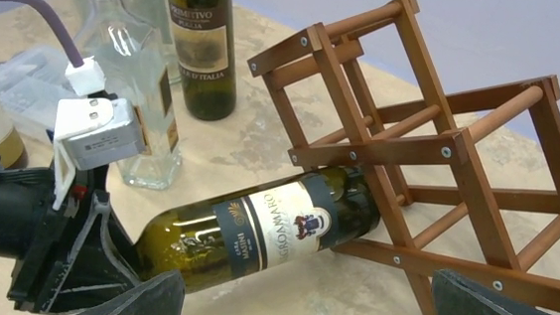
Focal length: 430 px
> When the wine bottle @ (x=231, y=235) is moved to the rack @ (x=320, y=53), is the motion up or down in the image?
up
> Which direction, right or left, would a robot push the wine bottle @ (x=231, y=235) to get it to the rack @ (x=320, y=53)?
right
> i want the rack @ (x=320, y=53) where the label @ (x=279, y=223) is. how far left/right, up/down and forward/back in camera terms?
left: 3.4 centimetres; down: 13.9 centimetres; forward: 1.3 centimetres
